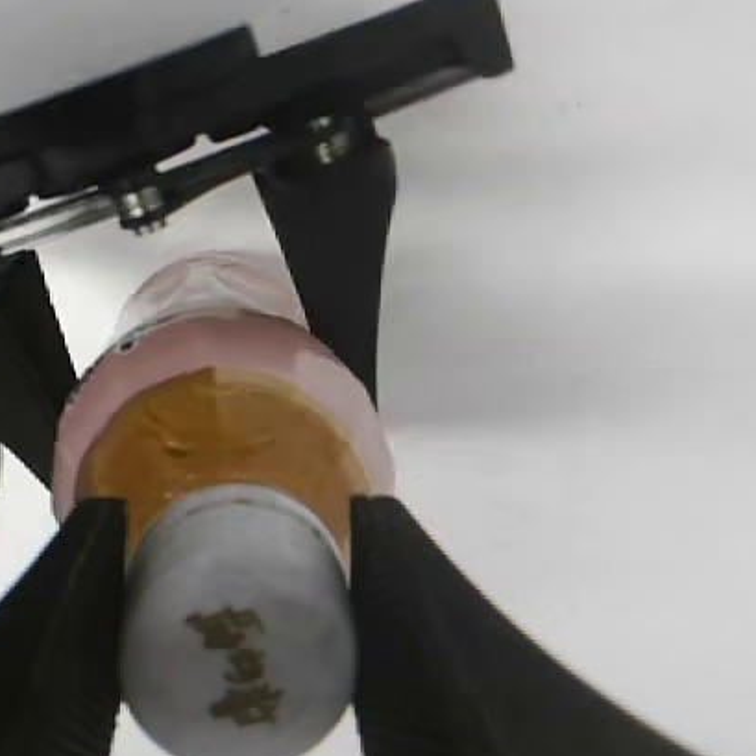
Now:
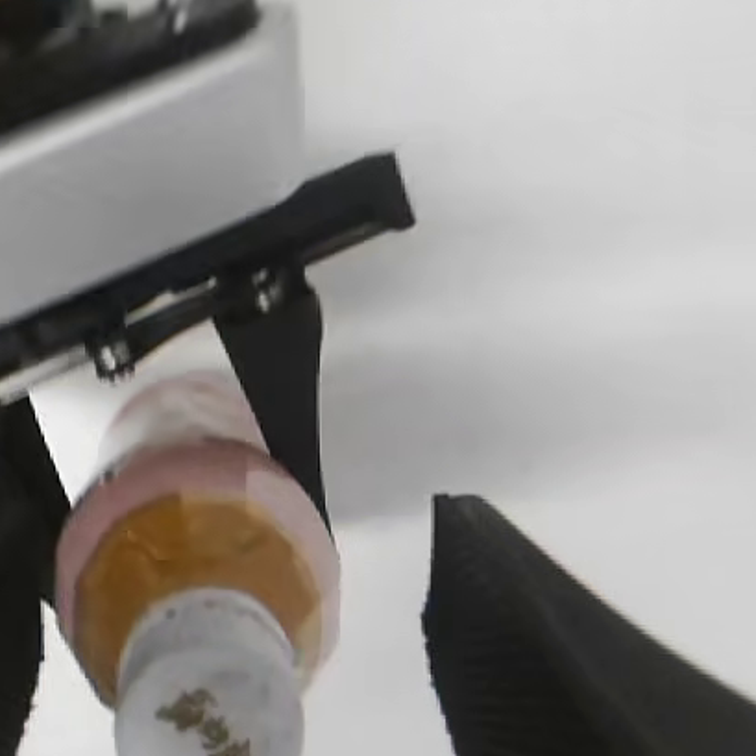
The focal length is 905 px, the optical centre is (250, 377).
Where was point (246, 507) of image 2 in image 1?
[292, 393]
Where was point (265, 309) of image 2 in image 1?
[326, 160]
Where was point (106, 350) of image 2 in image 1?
[131, 196]
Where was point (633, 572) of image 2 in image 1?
[673, 500]
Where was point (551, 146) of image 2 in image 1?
[651, 14]
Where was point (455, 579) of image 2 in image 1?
on the gripper
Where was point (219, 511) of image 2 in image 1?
[258, 395]
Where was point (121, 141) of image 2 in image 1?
out of view
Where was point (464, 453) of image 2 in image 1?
[508, 359]
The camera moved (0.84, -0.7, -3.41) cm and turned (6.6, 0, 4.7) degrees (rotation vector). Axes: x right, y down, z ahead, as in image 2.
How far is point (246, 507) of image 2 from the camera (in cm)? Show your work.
Match in image 1: (292, 393)
Lens distortion: small
Without the rotation = (292, 393) rotated by (-6.6, 0, -4.7) degrees = (298, 494)
Parallax in x = 298 - 246 = 52 px
Pixels from centre = 298 - 250 = 48 px
Depth = (focal length · move right - pixels from centre · move ahead) / parallax = (905 · 0.84 - 48 · (-3.41)) / 52 = (760.2 - (-163.68)) / 52 = 923.88 / 52 = 17.8 cm
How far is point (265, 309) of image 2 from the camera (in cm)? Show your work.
Match in image 1: (326, 160)
Lens distortion: small
Without the rotation = (326, 160) rotated by (-6.6, 0, -4.7) degrees = (311, 262)
Parallax in y = 262 - 309 = -47 px
Pixels from centre = 262 - 377 = -115 px
Depth = (focal length · move down - pixels from centre · move ahead) / parallax = (905 · (-0.7) - (-115) · (-3.41)) / (-47) = (-633.5 - 392.15) / (-47) = -1025.65 / (-47) = 21.8 cm
